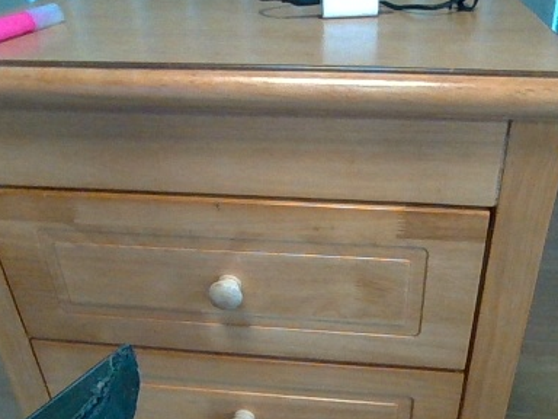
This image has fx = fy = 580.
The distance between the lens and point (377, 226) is 0.395 m.
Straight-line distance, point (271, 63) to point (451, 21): 0.183 m.
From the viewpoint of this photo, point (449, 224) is 0.385 m away.
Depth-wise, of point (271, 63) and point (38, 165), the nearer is point (271, 63).
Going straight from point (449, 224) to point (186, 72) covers 0.197 m.
